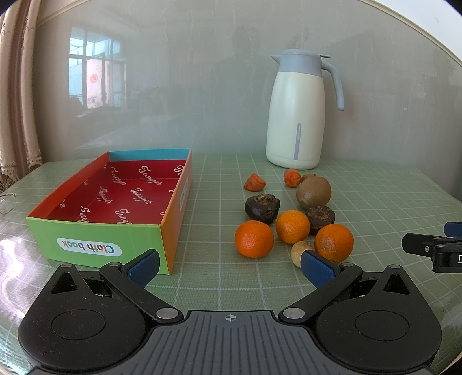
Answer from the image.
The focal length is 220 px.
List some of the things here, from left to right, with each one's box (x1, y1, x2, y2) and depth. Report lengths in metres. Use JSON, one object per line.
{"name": "colorful cardboard box", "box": [27, 149, 192, 274], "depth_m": 0.290}
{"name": "orange fruit", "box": [235, 220, 274, 258], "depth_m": 0.200}
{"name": "small dried orange fruit", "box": [244, 173, 266, 192], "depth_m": 0.345}
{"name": "white thermos jug", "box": [266, 49, 344, 170], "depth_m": 0.400}
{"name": "orange fruit", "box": [275, 210, 310, 245], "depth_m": 0.220}
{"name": "small dried orange fruit", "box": [283, 169, 301, 187], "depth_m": 0.358}
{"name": "brown kiwi", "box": [296, 174, 332, 210], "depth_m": 0.284}
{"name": "orange fruit", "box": [314, 224, 354, 264], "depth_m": 0.187}

